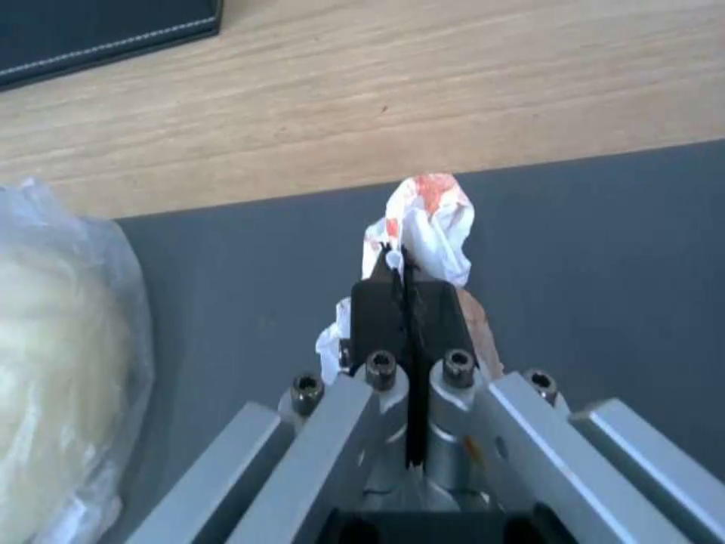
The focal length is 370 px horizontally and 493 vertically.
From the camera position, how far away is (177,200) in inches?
7.36

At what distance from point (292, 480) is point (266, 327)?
0.285 feet

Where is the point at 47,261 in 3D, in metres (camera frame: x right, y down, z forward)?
(-0.101, -0.002, 0.117)

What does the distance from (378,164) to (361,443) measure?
0.423 feet

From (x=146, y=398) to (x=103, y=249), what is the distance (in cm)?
5.4

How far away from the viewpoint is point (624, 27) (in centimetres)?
22.7

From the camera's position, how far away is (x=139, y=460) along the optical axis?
12.8 centimetres

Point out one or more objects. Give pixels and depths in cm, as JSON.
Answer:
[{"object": "crumpled tissue", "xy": [426, 227], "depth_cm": 14.5}]

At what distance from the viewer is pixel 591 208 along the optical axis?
15.9 centimetres

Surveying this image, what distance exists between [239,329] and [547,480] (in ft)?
0.380

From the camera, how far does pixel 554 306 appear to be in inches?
5.58

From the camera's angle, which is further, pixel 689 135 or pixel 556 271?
pixel 689 135

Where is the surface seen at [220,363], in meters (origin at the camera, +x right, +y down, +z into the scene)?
(-0.055, 0.026, 0.141)

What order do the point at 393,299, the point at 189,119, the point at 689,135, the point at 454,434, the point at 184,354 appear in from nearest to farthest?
the point at 454,434, the point at 393,299, the point at 184,354, the point at 689,135, the point at 189,119

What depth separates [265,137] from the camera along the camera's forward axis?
20.4 centimetres

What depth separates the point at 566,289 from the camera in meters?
0.144

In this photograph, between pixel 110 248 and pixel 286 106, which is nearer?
pixel 110 248

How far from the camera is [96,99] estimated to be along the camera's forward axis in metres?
0.241
